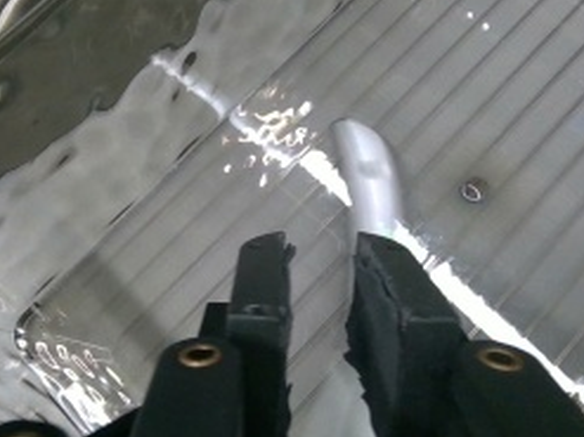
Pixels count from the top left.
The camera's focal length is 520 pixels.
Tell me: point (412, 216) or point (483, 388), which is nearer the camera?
point (483, 388)
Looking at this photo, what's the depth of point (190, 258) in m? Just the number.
0.155
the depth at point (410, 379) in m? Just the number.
0.071
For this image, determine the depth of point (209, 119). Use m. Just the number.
0.169
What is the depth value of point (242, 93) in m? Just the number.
0.171
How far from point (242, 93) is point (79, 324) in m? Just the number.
0.090
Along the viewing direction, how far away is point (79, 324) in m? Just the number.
0.152
